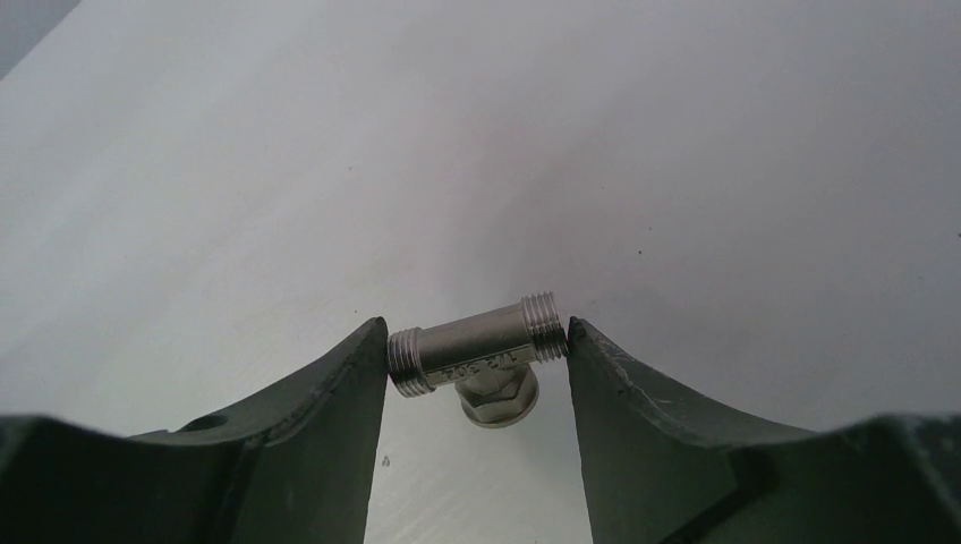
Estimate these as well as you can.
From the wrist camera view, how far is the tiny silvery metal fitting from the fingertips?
15 mm
